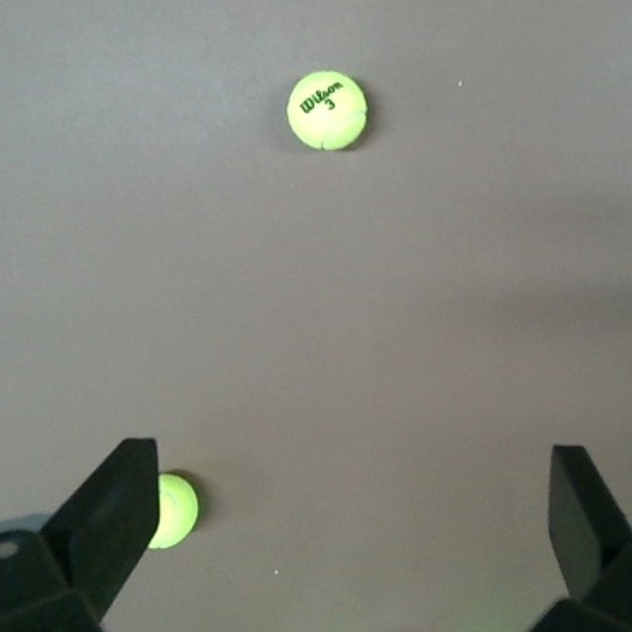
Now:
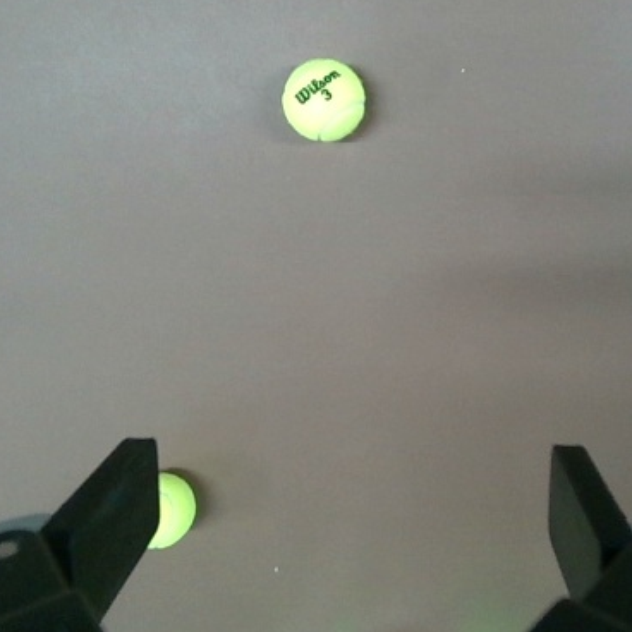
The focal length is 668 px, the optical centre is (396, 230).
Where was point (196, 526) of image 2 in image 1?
[198, 527]
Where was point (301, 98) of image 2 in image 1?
[305, 108]
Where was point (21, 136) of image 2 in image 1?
[34, 144]
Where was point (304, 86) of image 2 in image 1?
[309, 96]
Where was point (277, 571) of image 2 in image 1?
[276, 573]
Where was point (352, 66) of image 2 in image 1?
[354, 78]
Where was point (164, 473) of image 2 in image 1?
[165, 474]
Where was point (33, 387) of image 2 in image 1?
[40, 389]
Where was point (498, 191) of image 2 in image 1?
[494, 199]
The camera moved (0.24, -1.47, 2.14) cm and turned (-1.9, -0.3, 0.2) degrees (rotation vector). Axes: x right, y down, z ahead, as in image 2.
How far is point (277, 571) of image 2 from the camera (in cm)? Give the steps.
Match in image 1: (276, 573)
Lens distortion: small
Without the rotation = (276, 573) rotated by (1.9, 0.3, -0.2) degrees = (283, 546)
Shift in y = 546 - 571 = -25 px
Pixels from centre = 546 - 230 = 316 px
Depth = (focal length * move down - pixels from centre * move ahead) / shift = (668 * (-1.47) - 316 * 2.14) / (-25) = (-981.96 - 676.24) / (-25) = -1658.2 / (-25) = 66.3 cm
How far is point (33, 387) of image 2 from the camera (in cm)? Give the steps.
Match in image 1: (40, 389)
Lens distortion: small
Without the rotation = (40, 389) rotated by (1.9, 0.3, -0.2) degrees = (48, 367)
Shift in y = 367 - 387 = -20 px
Pixels from centre = 367 - 230 = 137 px
Depth = (focal length * move down - pixels from centre * move ahead) / shift = (668 * (-1.47) - 137 * 2.14) / (-20) = (-981.96 - 293.18) / (-20) = -1275.14 / (-20) = 63.8 cm
